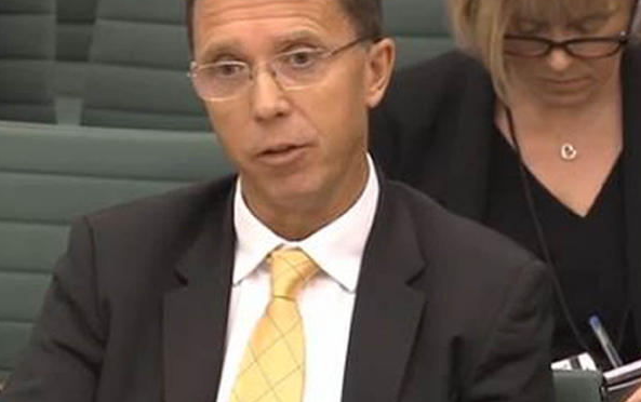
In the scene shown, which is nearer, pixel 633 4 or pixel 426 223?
pixel 426 223

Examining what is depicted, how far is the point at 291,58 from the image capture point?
500cm

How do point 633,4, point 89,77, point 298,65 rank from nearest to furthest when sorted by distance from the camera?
point 298,65, point 633,4, point 89,77

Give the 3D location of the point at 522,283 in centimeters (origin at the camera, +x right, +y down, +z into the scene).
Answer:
(23, 9, 500)

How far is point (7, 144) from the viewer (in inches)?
262

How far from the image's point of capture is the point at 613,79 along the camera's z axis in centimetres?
642

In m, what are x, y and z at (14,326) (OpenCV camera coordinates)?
(-0.45, 0.19, 6.64)

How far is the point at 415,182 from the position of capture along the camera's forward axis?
6.37 m

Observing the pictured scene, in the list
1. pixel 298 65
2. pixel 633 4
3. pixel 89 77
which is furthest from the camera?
pixel 89 77

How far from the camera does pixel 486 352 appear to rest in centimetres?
492

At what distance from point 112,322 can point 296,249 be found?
229 millimetres

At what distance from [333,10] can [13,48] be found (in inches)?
153

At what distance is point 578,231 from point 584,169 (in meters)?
0.12

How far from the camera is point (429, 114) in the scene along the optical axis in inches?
252

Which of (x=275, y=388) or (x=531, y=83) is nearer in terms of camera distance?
(x=275, y=388)

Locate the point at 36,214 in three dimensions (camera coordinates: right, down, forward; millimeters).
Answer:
(-421, 20, 6652)

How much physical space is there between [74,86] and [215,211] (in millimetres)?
4762

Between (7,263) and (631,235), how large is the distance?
0.97 metres

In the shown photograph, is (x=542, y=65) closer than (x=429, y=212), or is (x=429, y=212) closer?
(x=429, y=212)

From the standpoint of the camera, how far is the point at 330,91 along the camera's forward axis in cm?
500

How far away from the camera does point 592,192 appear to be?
21.0 ft

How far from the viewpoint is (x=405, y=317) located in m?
4.99

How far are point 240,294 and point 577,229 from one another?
1228mm
